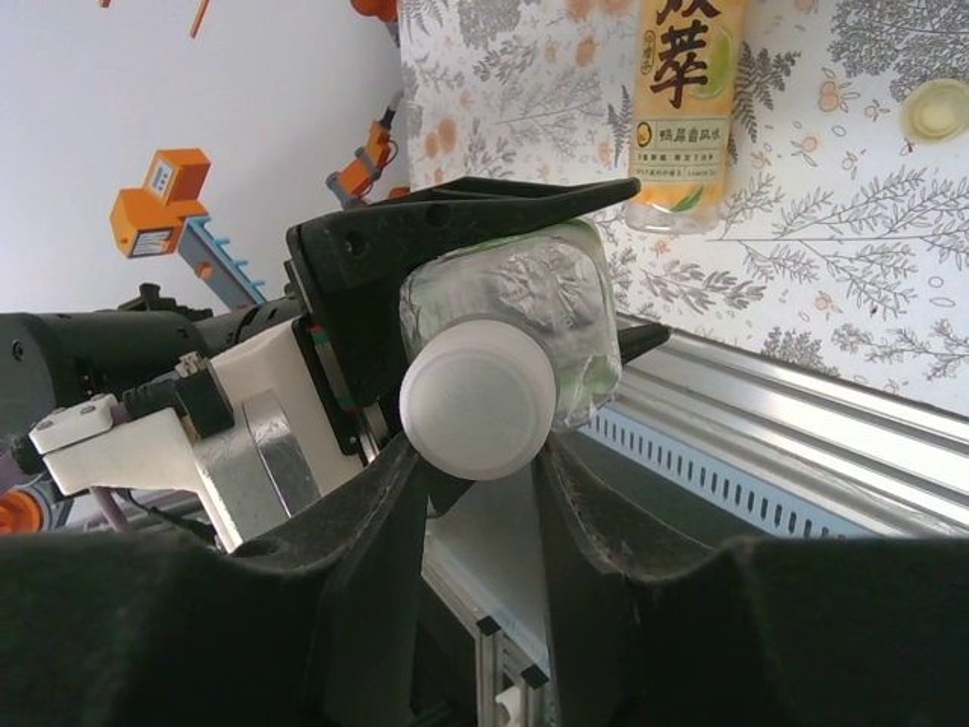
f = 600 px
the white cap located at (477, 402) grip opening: 3.2 cm
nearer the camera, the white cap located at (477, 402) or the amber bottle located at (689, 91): the white cap
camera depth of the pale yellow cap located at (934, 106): 30.0 cm
